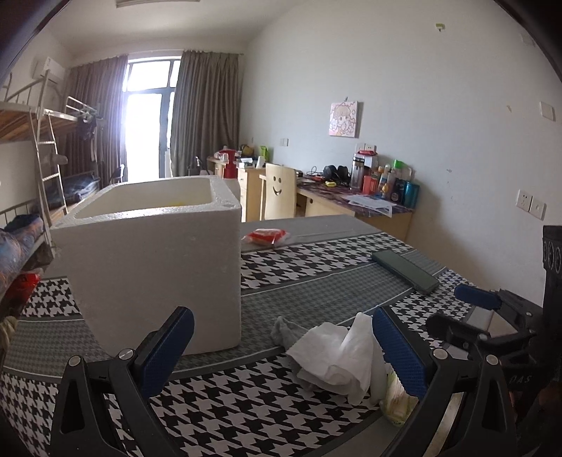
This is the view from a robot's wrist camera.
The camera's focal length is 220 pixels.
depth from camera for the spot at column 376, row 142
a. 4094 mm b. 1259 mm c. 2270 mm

b

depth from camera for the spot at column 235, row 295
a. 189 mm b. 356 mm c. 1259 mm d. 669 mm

a

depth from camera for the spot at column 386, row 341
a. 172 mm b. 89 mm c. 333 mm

b

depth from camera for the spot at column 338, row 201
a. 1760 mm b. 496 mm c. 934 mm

c

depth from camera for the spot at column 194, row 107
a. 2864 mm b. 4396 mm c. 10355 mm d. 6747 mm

a

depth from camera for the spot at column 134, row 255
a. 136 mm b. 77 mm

a

